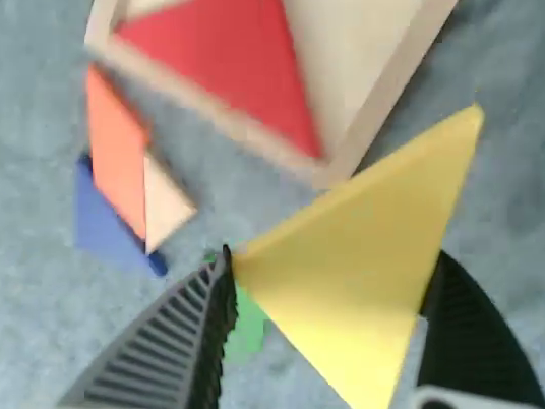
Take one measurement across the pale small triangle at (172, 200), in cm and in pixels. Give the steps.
Physical span ≈ 2.0 cm
Edges: (145, 201), (188, 200)
Span in the image = √((188 − 145)² + (201 − 200)²) = 43 px
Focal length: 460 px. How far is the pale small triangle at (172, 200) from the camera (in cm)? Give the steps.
Distance = focal length × physical span / span in the image = 460 × 2.0 / 43 = 21.4 cm
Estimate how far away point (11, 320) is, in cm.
26.8
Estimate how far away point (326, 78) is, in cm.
17.1
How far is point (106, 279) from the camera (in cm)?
23.7
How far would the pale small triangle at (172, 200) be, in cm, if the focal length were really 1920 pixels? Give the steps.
Distance = focal length × physical span / span in the image = 1920 × 2.0 / 43 = 89.3 cm
